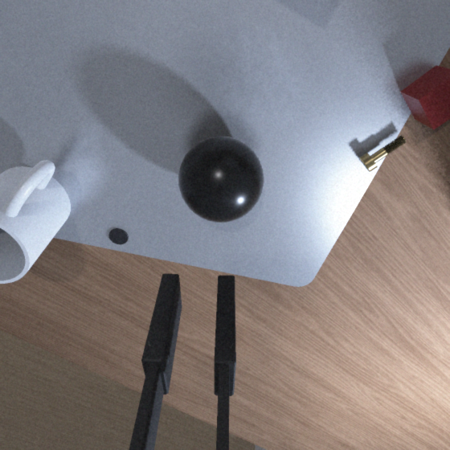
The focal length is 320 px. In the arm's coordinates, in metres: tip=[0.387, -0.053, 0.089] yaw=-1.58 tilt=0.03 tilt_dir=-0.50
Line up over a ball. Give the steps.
Ball: at (221, 179)
Where the gripper would land: (208, 183)
Error right in the picture ≈ 0.009 m
Error up in the picture ≈ 0.003 m
Picture right, in the arm's axes = (cos(yaw), sin(yaw)) = (cos(-1.58), sin(-1.58)) = (-0.009, -1.000)
Picture up, in the arm's axes = (-sin(yaw), cos(yaw)) = (1.000, -0.009)
Move = error right × picture right + error up × picture up = 0.009 × (-0.009, -1.000) + 0.003 × (1.000, -0.009) = (0.003, -0.009) m
Goal = tip + move = (0.387, -0.053) + (0.003, -0.009) = (0.390, -0.062) m
Length of the move = √(0.003² + (-0.009)²) = 0.009 m
Lined up before the move (within 0.02 m)? 0.009 < 0.02, so yes
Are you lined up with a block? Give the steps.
Block: at (430, 97)
Where the gripper would land: (208, 183)
Error right in the picture ≈ 0.153 m
Error up in the picture ≈ 0.051 m
Picture right, in the arm's axes = (cos(yaw), sin(yaw)) = (cos(-1.58), sin(-1.58)) = (-0.009, -1.000)
Picture up, in the arm's axes = (-sin(yaw), cos(yaw)) = (1.000, -0.009)
Move = error right × picture right + error up × picture up = 0.153 × (-0.009, -1.000) + 0.051 × (1.000, -0.009) = (0.050, -0.153) m
Goal = tip + move = (0.387, -0.053) + (0.050, -0.153) = (0.437, -0.206) m
Length of the move = √(0.050² + (-0.153)²) = 0.161 m
Lined up (within 0.02 m)? 0.161 ≥ 0.02, so no
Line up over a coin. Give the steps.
Coin: at (118, 236)
Where the gripper would land: (208, 183)
Error right in the picture ≈ -0.093 m
Error up in the picture ≈ -0.092 m
Picture right, in the arm's axes = (cos(yaw), sin(yaw)) = (cos(-1.58), sin(-1.58)) = (-0.009, -1.000)
Picture up, in the arm's axes = (-sin(yaw), cos(yaw)) = (1.000, -0.009)
Move = error right × picture right + error up × picture up = -0.093 × (-0.009, -1.000) + (-0.092) × (1.000, -0.009) = (-0.091, 0.094) m
Goal = tip + move = (0.387, -0.053) + (-0.091, 0.094) = (0.296, 0.041) m
Length of the move = √((-0.091)² + 0.094²) = 0.131 m
Lined up before the move (within 0.02 m)? 0.131 ≥ 0.02, so no
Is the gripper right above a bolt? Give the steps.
Bolt: at (381, 153)
Where the gripper would land: (208, 183)
Error right in the picture ≈ 0.140 m
Error up in the picture ≈ 0.003 m
Picture right, in the arm's axes = (cos(yaw), sin(yaw)) = (cos(-1.58), sin(-1.58)) = (-0.009, -1.000)
Picture up, in the arm's axes = (-sin(yaw), cos(yaw)) = (1.000, -0.009)
Move = error right × picture right + error up × picture up = 0.140 × (-0.009, -1.000) + 0.003 × (1.000, -0.009) = (0.002, -0.140) m
Goal = tip + move = (0.387, -0.053) + (0.002, -0.140) = (0.389, -0.193) m
Length of the move = √(0.002² + (-0.140)²) = 0.140 m
Lined up (within 0.02 m)? 0.140 ≥ 0.02, so no
